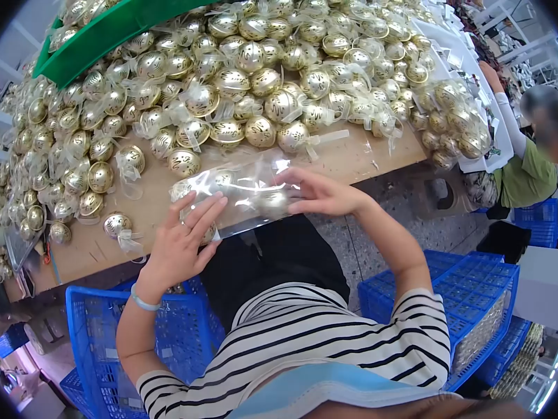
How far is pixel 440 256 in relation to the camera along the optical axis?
103.9cm

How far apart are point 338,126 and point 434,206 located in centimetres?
123.0

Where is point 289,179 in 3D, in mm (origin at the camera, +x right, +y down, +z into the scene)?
(16, -47, 338)

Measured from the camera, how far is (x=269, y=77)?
304 mm

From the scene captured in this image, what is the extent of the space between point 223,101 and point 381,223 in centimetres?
33.9

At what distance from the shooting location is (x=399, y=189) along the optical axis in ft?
4.140

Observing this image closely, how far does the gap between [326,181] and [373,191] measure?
105.0cm

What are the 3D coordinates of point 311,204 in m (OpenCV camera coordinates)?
(0.050, -0.007, 0.329)

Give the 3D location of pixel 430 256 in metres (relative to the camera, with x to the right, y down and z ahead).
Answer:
(0.968, 0.302, 1.094)

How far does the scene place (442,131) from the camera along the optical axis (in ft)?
1.122

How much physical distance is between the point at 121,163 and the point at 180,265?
21.0 cm

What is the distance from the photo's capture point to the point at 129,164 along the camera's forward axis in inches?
11.79

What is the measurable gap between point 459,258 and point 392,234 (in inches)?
42.81

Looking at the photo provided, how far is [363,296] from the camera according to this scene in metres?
1.147

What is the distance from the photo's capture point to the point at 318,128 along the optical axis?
0.363m

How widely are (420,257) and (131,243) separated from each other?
54.0cm

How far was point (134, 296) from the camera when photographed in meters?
0.262

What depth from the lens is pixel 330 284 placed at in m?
0.488
